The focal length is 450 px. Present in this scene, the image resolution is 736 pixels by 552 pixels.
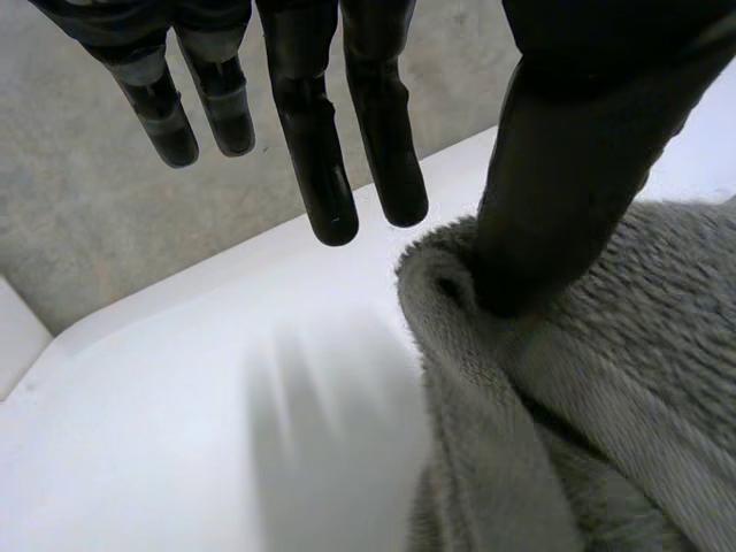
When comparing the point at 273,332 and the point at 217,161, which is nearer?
the point at 273,332

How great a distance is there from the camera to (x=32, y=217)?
1.772 ft

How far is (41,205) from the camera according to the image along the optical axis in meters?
0.539

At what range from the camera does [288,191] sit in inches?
24.22

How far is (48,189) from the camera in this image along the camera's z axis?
0.535 m

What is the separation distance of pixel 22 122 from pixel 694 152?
0.723m

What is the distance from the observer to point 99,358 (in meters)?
0.407

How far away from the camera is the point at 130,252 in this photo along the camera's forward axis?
0.585 m

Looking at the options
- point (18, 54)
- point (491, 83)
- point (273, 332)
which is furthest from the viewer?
point (491, 83)

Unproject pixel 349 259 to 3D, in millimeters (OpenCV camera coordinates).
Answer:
(-20, -20, 453)

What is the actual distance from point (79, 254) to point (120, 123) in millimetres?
173

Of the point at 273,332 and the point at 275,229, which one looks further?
the point at 275,229

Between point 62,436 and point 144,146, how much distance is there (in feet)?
1.171

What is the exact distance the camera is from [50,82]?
1.643ft

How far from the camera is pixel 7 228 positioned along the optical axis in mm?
537

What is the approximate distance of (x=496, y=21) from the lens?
0.615 meters

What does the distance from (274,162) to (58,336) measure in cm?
35.0

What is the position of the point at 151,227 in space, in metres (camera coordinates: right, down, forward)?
(-0.282, -0.068, 0.582)

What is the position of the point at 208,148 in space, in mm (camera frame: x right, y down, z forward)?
(-203, -166, 569)

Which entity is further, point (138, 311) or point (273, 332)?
point (138, 311)

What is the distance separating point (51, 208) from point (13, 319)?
137mm

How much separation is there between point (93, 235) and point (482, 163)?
49.8cm

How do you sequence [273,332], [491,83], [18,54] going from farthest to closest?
[491,83] → [18,54] → [273,332]
